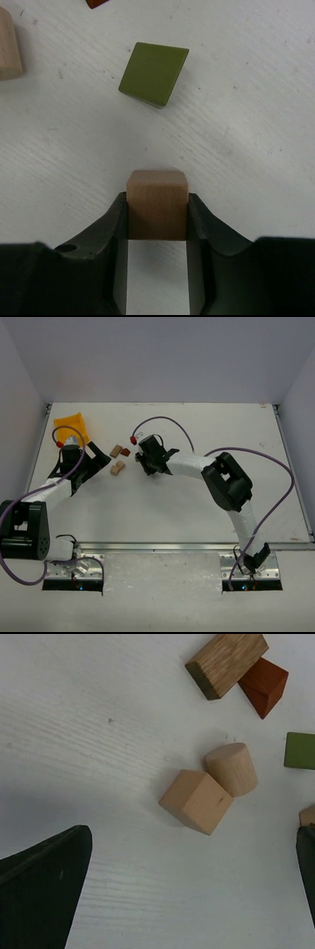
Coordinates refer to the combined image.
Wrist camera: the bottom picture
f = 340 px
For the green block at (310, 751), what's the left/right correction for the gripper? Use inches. right: 3.6 in
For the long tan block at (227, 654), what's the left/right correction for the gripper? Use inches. right: 0.8 in
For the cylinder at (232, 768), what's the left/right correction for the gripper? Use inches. right: 0.9 in
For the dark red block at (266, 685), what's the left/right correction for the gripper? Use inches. right: 2.0 in
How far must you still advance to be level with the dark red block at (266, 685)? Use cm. 13.9 cm
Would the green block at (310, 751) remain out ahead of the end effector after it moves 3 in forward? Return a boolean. true
